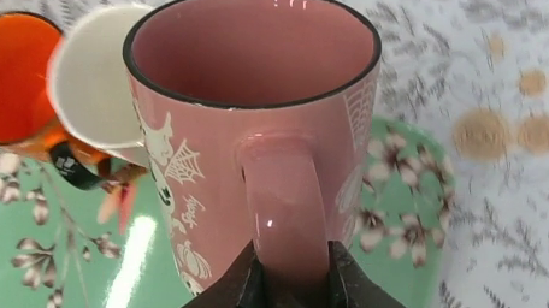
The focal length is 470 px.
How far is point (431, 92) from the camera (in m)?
0.350
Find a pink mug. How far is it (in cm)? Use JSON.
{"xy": [253, 78], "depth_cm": 19.9}
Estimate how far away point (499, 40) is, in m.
0.350
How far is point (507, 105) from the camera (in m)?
0.342
